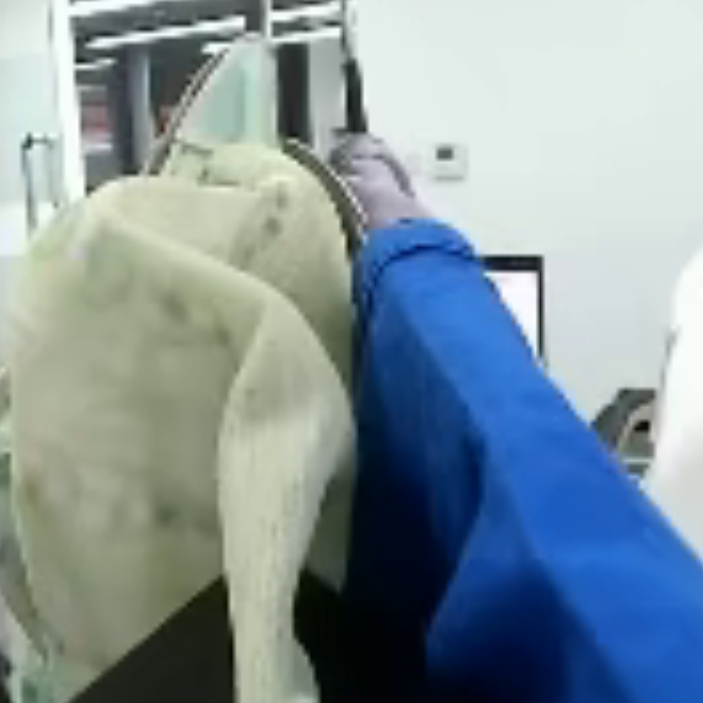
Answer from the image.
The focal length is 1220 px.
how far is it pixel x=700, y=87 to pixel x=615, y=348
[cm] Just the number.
94.3
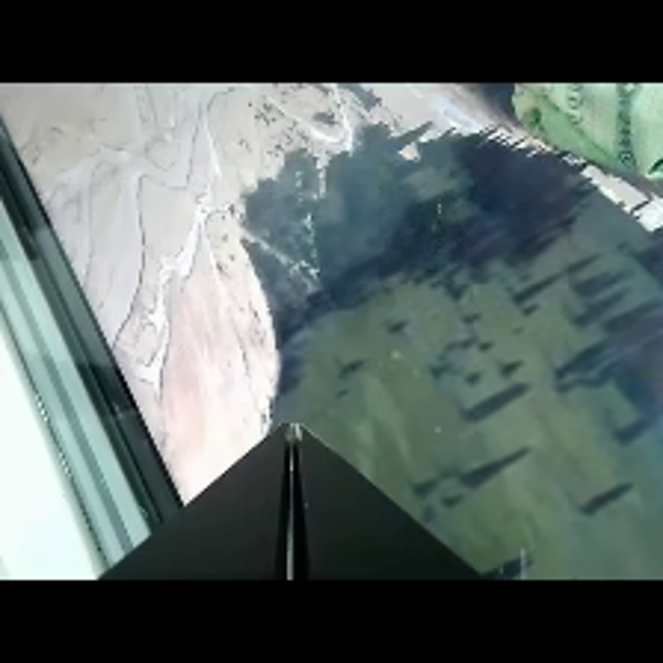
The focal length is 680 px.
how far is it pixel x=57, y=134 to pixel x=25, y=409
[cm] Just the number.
25.0
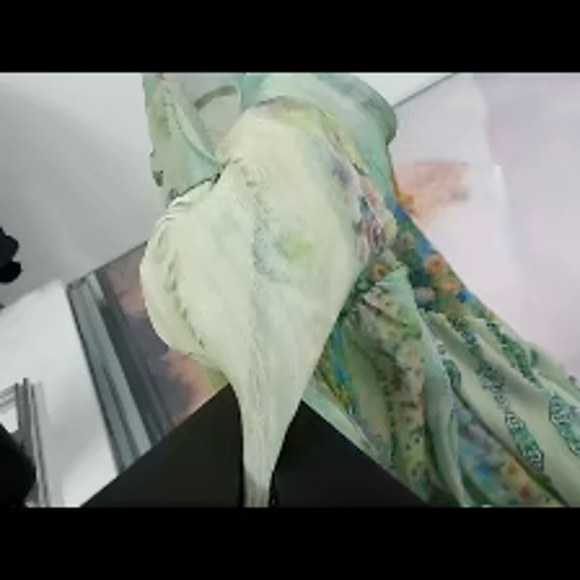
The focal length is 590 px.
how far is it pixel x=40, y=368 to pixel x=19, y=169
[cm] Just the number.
37.3
